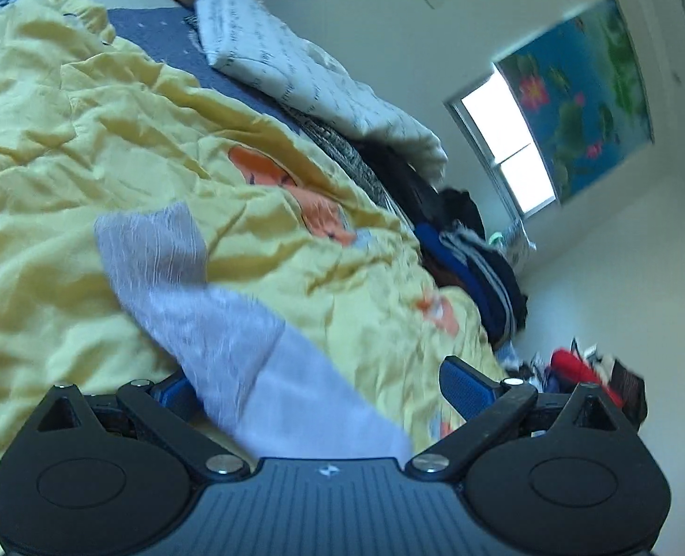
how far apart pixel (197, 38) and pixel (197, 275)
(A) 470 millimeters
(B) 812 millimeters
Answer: (A) 470 millimeters
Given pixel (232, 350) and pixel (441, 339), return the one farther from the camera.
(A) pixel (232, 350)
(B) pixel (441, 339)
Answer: (B) pixel (441, 339)
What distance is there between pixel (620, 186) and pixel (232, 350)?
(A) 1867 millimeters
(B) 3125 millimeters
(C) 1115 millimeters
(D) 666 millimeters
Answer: (B) 3125 millimeters
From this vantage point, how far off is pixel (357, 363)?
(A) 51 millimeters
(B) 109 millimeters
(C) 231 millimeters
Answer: (C) 231 millimeters
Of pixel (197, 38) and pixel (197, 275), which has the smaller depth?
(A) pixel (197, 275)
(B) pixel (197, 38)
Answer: (A) pixel (197, 275)
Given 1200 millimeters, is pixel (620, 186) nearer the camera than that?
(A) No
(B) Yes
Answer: (A) No
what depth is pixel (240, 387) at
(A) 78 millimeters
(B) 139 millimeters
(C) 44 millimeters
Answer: (B) 139 millimeters
